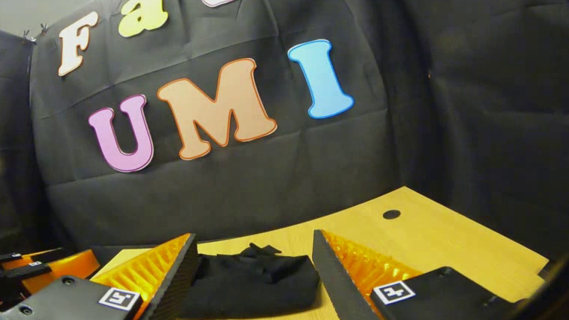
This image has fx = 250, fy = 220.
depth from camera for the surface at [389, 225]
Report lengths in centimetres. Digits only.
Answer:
59.7
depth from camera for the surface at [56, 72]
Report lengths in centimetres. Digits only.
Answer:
68.1
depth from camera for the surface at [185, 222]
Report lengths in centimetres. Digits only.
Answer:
80.2
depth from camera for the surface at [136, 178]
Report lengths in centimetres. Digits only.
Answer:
77.2
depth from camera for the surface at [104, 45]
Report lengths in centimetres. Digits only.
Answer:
69.7
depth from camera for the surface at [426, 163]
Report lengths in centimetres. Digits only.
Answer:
84.6
